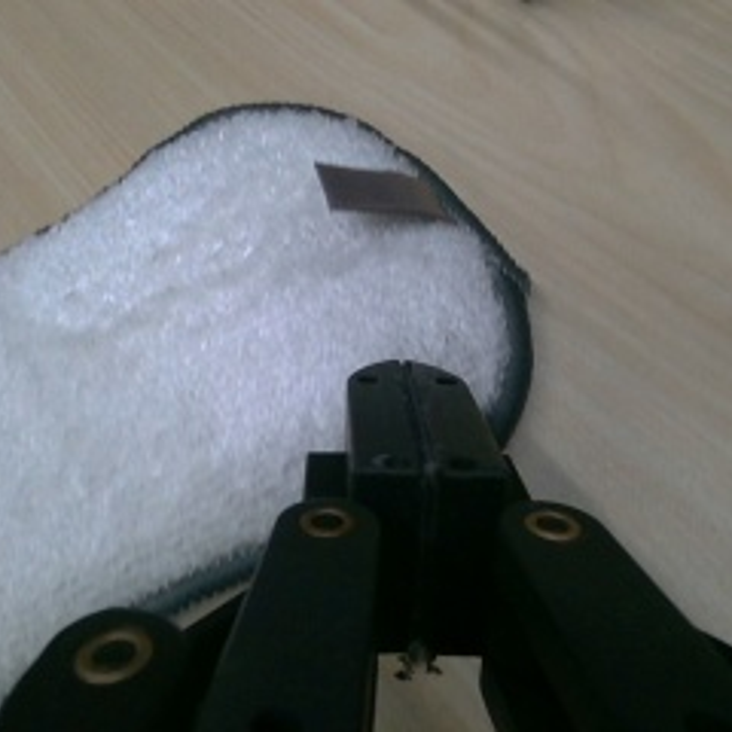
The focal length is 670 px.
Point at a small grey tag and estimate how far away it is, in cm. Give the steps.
Location: (379, 190)
Endpoints: (322, 187), (449, 202)
Apparent size = √((449 − 322)² + (202 − 187)²) = 128 px
Actual size ≈ 2.8 cm
Depth = focal length × actual size ÷ apparent size = 670 × 2.8 ÷ 128 = 14.7 cm
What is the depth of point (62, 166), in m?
0.17
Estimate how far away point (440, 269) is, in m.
0.14
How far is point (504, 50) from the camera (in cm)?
16.4
